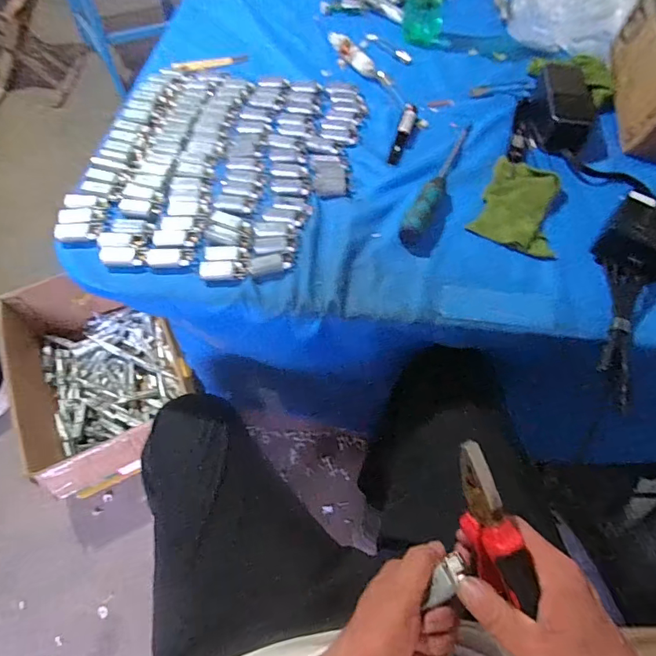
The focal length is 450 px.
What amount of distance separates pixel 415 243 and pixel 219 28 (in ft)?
1.738

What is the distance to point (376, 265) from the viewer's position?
49.4 cm

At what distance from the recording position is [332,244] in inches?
19.45

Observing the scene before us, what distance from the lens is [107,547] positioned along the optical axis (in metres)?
0.924

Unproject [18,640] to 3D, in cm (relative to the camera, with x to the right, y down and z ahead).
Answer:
(-56.8, 57.2, 82.3)

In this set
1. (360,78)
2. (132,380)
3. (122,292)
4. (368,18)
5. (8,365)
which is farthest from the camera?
(132,380)

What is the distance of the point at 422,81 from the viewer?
672 millimetres

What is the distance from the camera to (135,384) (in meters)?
1.065

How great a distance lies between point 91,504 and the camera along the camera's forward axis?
0.944 meters

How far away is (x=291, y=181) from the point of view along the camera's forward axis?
54.0 cm

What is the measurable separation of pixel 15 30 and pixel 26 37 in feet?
0.232

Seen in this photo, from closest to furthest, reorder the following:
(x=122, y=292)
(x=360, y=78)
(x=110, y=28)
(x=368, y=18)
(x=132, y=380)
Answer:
(x=122, y=292), (x=360, y=78), (x=368, y=18), (x=132, y=380), (x=110, y=28)

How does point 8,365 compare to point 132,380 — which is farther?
point 132,380

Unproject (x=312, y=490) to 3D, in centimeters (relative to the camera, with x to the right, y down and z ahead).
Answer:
(-3.4, 35.5, 98.0)

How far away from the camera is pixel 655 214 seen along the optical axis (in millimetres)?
478

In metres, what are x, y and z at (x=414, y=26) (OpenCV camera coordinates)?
(0.138, -0.481, 0.717)

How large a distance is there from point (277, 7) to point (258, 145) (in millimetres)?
377

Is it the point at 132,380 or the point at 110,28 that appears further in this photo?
the point at 110,28

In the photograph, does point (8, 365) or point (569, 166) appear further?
point (8, 365)

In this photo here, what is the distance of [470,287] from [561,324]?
9.8cm

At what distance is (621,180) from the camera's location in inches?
22.00

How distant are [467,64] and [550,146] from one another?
0.221m

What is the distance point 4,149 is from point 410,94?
1440 mm
